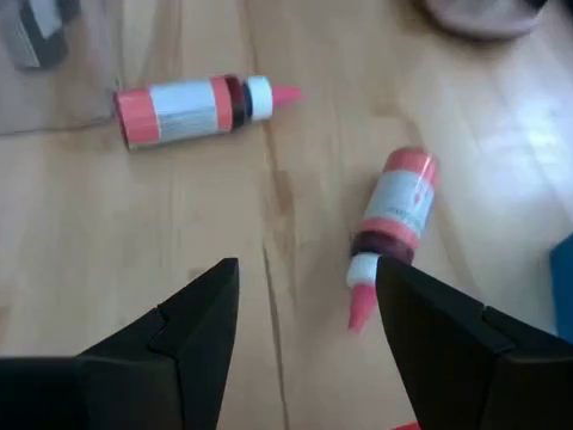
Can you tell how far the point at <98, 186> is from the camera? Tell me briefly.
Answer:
The distance from the camera to the point at <98, 186> is 0.228 m.
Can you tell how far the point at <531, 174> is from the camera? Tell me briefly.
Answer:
The distance from the camera to the point at <531, 174> is 0.297 m.
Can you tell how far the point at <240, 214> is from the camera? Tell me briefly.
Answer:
The distance from the camera to the point at <240, 214> is 0.237 m.
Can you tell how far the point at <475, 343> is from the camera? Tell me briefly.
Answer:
The distance from the camera to the point at <475, 343> is 0.062 m.
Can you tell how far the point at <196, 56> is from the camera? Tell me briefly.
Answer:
The distance from the camera to the point at <196, 56> is 0.290 m.
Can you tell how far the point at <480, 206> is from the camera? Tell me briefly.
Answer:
The distance from the camera to the point at <480, 206> is 0.274 m.
